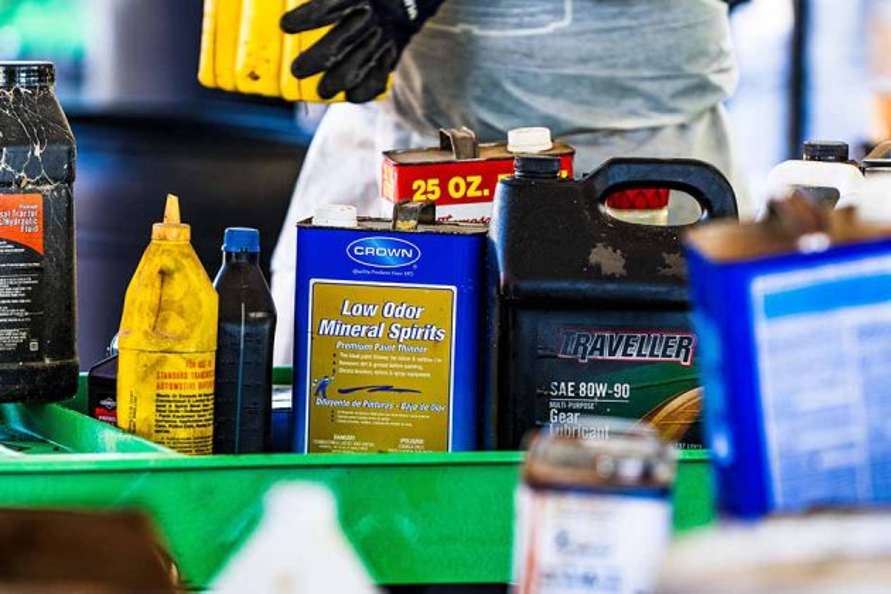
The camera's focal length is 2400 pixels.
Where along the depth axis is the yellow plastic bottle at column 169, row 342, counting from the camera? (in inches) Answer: around 82.9 inches
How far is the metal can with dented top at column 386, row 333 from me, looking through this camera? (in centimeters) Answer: around 213.2 centimeters
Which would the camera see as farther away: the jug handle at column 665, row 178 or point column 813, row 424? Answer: the jug handle at column 665, row 178
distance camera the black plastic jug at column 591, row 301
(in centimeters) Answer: around 210.1 centimeters
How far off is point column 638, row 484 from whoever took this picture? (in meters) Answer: around 1.460 meters
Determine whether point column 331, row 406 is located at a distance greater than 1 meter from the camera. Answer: yes
